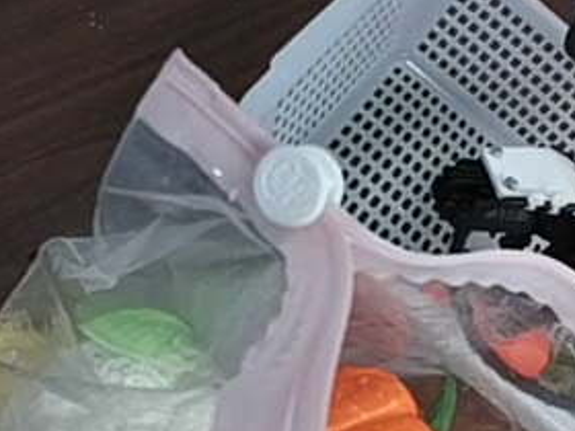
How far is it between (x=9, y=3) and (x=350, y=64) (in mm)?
251

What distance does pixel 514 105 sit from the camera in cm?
51.1

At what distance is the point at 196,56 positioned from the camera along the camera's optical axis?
487mm

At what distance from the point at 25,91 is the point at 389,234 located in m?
0.267

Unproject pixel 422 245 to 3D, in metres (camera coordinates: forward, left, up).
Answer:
(0.479, -0.094, -0.021)

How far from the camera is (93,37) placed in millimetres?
469

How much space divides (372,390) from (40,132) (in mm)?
316

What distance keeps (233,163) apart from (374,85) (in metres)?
0.409

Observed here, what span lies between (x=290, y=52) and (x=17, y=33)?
0.682ft

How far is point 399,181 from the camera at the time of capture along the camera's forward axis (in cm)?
49.1

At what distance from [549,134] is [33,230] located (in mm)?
382

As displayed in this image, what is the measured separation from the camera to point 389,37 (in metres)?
0.505

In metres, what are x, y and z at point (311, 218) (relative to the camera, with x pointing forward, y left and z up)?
(0.117, -0.004, -0.001)

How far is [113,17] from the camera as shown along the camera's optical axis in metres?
0.480

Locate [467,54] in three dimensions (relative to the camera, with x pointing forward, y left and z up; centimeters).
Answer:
(50.5, -13.7, 12.2)

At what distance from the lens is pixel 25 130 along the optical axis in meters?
0.427

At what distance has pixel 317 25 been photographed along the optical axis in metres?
0.395

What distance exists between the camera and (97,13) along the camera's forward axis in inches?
18.79
